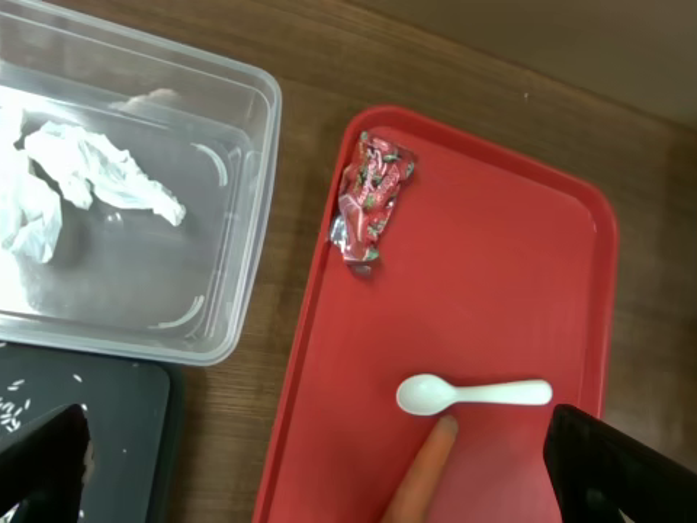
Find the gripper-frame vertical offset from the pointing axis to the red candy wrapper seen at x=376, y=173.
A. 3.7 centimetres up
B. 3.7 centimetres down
B
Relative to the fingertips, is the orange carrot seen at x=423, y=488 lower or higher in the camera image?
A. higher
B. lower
B
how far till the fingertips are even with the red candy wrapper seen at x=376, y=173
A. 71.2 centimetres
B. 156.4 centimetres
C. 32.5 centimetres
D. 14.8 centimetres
C
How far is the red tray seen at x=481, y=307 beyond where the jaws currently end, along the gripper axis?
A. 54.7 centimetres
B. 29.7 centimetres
B
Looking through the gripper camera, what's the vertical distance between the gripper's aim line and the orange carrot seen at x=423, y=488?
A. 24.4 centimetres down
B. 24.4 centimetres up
A
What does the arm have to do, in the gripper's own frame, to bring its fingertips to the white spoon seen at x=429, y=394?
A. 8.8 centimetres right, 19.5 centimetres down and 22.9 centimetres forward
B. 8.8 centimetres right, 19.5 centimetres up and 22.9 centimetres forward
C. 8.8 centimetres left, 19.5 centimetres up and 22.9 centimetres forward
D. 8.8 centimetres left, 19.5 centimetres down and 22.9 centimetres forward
A
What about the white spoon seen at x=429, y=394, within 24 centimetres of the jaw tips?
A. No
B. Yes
A
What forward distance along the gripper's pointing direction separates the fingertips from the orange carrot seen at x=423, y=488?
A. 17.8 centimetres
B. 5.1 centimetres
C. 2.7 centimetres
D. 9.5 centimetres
A
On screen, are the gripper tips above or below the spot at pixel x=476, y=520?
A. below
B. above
B
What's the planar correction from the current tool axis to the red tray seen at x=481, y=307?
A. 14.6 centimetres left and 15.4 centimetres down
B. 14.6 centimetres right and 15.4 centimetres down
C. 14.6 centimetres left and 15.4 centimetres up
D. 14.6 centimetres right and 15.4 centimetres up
B
